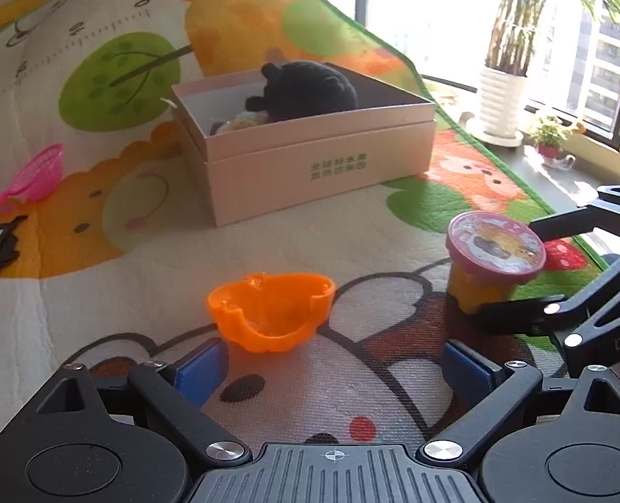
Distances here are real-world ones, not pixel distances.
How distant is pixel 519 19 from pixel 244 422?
201.1 cm

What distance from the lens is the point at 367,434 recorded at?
0.141 meters

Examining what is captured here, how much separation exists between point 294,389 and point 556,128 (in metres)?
1.988

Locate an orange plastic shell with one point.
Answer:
(272, 310)

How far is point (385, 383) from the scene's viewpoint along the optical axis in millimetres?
161

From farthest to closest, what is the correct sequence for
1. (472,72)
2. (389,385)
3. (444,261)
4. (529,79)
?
(472,72), (529,79), (444,261), (389,385)

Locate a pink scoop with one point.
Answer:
[22,185]

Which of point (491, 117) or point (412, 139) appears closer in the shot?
point (412, 139)

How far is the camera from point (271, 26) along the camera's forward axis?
17.68 inches

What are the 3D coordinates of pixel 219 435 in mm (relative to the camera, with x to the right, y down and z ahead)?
(-19, 37, 66)

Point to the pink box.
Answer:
(312,164)

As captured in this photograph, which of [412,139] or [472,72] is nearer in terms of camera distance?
[412,139]

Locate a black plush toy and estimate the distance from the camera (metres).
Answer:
[305,91], 0.290 metres

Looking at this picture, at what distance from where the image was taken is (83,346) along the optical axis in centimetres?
17.7

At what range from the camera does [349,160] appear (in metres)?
0.279

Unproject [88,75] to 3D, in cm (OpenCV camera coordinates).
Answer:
(-28.4, -22.2, 36.8)

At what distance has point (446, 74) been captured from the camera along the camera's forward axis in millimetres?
2296

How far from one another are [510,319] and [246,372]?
0.132 metres

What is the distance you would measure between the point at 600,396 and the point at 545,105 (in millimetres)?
2300

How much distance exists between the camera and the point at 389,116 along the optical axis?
0.275 m

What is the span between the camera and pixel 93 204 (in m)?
0.302
